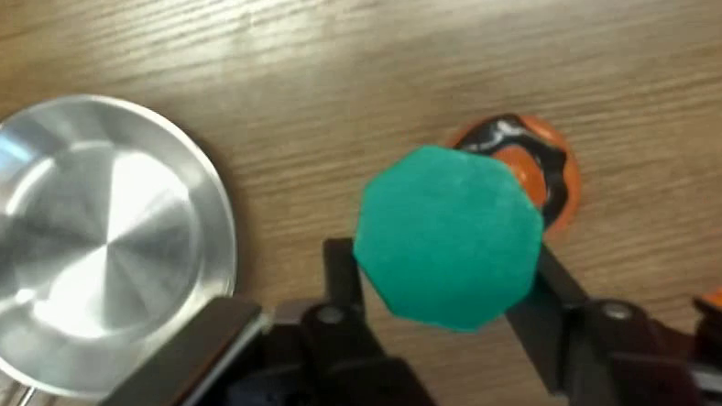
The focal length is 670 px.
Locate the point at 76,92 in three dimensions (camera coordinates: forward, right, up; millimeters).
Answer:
(315, -136, 53)

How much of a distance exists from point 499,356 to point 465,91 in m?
0.123

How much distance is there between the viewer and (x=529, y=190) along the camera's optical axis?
0.923ft

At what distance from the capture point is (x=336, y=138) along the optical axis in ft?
1.028

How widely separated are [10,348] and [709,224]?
322mm

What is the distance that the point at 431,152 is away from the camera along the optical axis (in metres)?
0.152

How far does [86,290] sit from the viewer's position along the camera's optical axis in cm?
31.7

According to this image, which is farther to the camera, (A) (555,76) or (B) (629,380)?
(A) (555,76)

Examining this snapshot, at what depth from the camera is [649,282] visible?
30.8 centimetres

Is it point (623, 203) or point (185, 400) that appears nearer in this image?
point (185, 400)

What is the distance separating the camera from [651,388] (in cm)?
9.8

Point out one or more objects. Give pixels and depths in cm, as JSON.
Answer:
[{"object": "shiny round steel pan", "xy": [91, 247], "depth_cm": 31.6}, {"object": "stubby dark green block", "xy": [449, 229], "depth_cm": 14.8}]

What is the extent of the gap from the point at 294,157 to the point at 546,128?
0.368 ft

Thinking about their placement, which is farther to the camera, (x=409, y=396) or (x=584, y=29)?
(x=584, y=29)

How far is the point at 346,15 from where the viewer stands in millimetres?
310

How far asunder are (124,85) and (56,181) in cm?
5.6

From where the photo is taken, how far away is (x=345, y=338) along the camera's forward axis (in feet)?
0.387

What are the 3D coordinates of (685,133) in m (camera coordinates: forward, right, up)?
(0.306, 0.143, 0.031)
